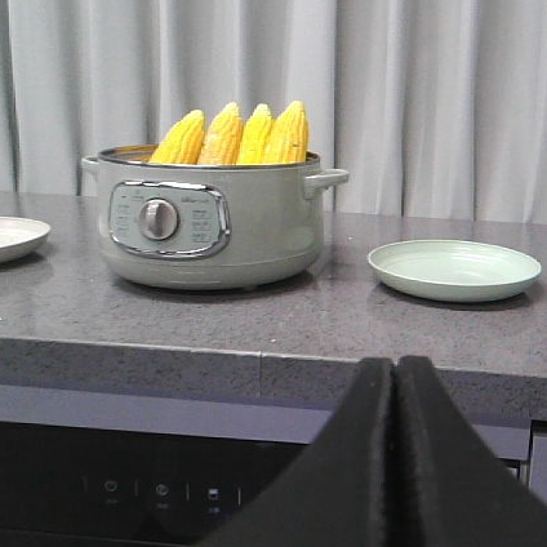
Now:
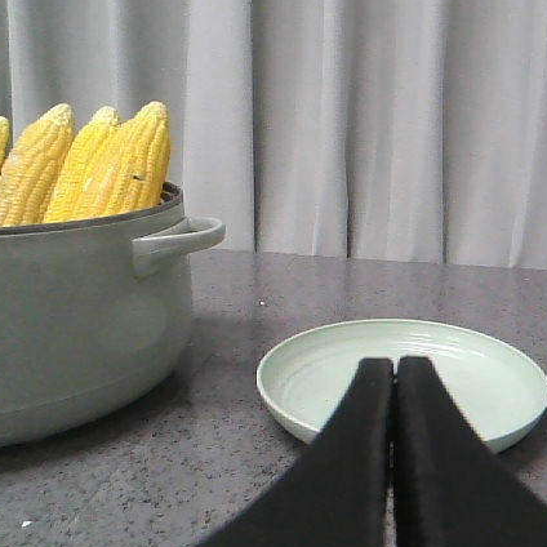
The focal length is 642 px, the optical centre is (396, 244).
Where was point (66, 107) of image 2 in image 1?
[235, 104]
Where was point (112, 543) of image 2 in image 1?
[313, 321]
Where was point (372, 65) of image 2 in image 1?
[421, 73]
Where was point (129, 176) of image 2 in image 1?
[291, 144]
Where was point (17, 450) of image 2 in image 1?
[242, 292]
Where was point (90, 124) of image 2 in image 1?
[254, 115]
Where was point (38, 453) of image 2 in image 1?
[254, 294]
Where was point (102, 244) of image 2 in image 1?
[292, 177]
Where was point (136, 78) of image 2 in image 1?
[250, 84]
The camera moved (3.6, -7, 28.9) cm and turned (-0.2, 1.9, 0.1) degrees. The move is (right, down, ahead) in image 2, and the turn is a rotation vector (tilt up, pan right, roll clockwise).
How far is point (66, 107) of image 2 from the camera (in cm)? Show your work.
Match in image 1: (235, 104)
Lens distortion: small
Corrected for the turn = (235, 104) rotated by (0.2, -1.9, -0.1) degrees = (212, 101)
Disparity in x = 212 - 66 = 146 px
Pixels from centre = 212 - 396 = -184 px
Depth = (focal length * move right - pixels from centre * move ahead) / disparity = (642 * 3.6 - (-184) * 28.9) / 146 = (2311.2 - (-5317.6)) / 146 = 7628.8 / 146 = 52.3 cm
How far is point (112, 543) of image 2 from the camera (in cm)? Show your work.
Match in image 1: (313, 321)
Lens distortion: small
Corrected for the turn = (313, 321) rotated by (0.2, -1.9, -0.1) degrees = (291, 319)
Disparity in y = 319 - 543 = -224 px
Pixels from centre = 319 - 244 = 75 px
Depth = (focal length * move down - pixels from centre * move ahead) / disparity = (642 * (-7) - 75 * 28.9) / (-224) = (-4494 - 2167.5) / (-224) = -6661.5 / (-224) = 29.7 cm
